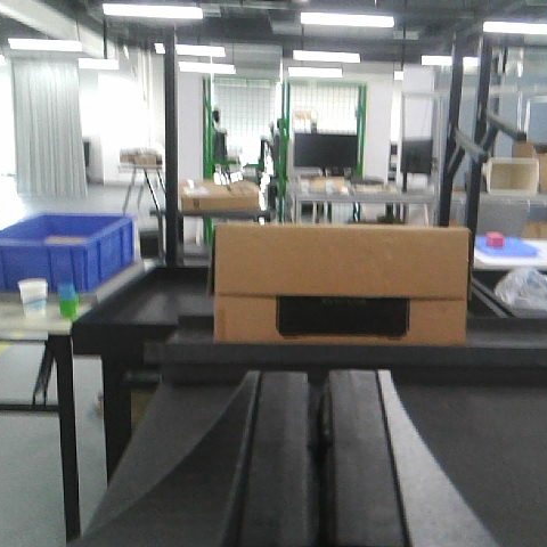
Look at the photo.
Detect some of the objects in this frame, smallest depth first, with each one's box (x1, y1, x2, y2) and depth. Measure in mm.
brown cardboard box: [214, 223, 470, 345]; 996 mm
white paper cup: [18, 278, 48, 316]; 1408 mm
red object: [485, 231, 505, 248]; 2356 mm

